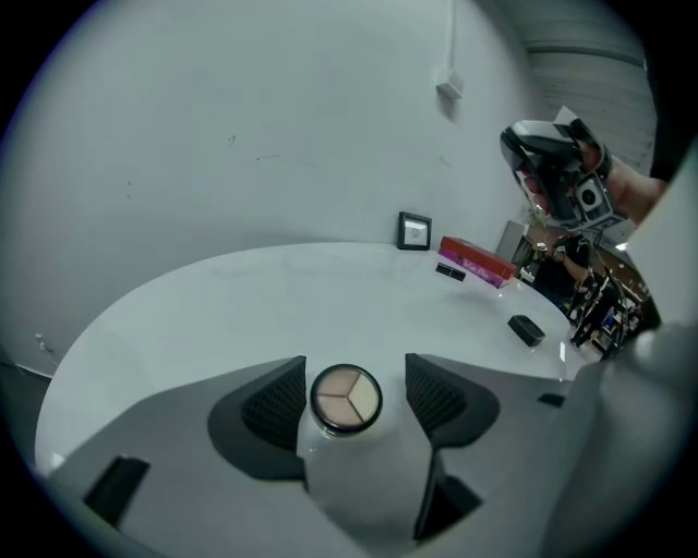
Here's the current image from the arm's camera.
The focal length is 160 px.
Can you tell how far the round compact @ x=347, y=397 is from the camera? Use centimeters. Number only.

8.3

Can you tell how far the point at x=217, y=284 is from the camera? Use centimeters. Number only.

19.2

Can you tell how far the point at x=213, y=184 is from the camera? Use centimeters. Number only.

24.6

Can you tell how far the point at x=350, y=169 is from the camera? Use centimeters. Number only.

35.2

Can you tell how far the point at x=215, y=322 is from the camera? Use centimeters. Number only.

14.2

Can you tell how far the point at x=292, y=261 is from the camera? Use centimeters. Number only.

29.3

